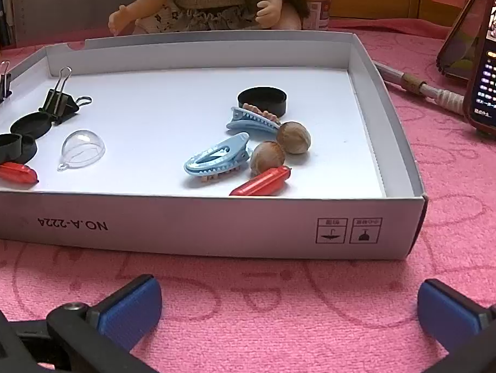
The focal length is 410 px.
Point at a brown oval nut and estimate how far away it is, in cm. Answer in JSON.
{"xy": [292, 134], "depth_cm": 22.6}
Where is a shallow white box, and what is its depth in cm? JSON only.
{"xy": [193, 80], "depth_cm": 31.8}
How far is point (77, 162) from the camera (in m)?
0.22
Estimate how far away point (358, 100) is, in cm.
29.3
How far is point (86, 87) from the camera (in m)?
0.32
